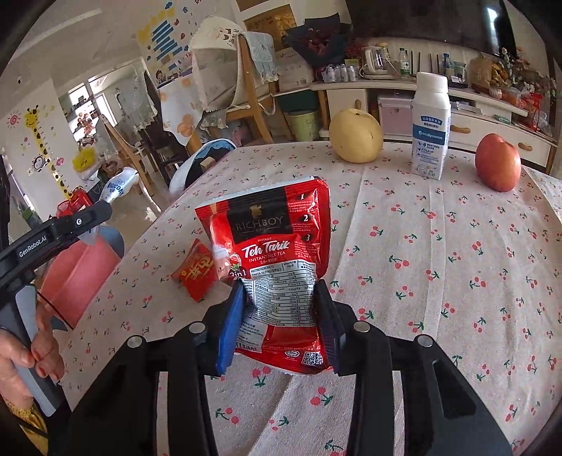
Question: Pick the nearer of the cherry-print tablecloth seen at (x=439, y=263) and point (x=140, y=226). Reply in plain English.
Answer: In the depth comparison of the cherry-print tablecloth seen at (x=439, y=263) and point (x=140, y=226), the closer one is the cherry-print tablecloth seen at (x=439, y=263).

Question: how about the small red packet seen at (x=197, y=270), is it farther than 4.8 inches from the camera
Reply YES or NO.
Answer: YES

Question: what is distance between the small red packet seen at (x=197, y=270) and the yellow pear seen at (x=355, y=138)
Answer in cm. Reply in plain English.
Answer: The distance from the small red packet seen at (x=197, y=270) to the yellow pear seen at (x=355, y=138) is 24.6 centimeters.

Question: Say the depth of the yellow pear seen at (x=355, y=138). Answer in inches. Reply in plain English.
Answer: In camera coordinates, the yellow pear seen at (x=355, y=138) has a depth of 10.0 inches.

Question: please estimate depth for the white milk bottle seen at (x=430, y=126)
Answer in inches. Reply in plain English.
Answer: The white milk bottle seen at (x=430, y=126) appears at a camera distance of 7.3 inches.

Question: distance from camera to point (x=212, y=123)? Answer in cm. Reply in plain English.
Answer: Point (x=212, y=123) sits 128.1 centimeters from the camera.

